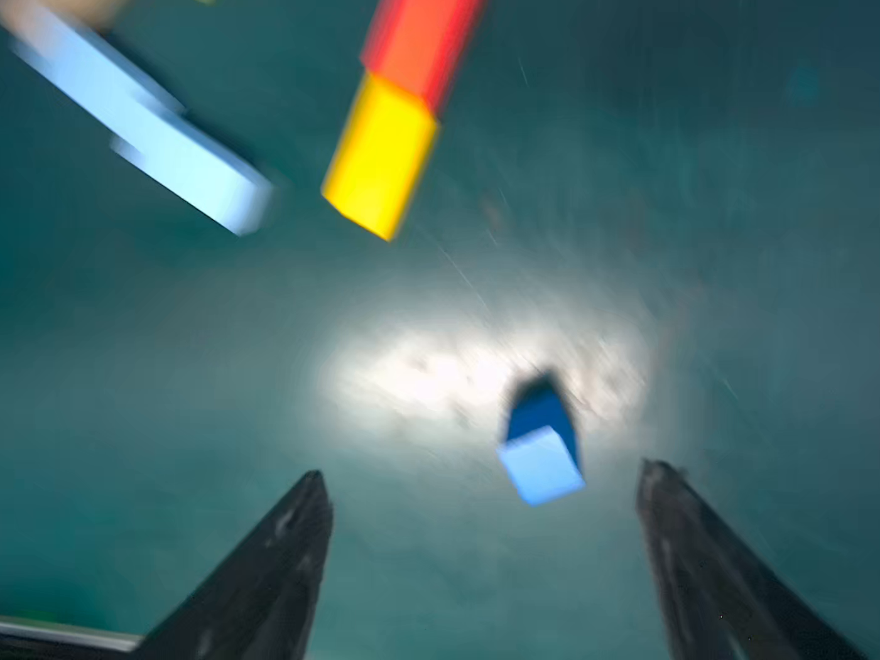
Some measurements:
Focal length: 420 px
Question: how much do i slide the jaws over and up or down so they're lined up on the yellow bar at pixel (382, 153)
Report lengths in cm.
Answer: left: 4.6 centimeters, up: 4.8 centimeters

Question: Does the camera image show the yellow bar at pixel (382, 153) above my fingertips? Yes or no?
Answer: yes

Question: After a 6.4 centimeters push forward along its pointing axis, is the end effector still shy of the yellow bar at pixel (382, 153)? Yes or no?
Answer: yes

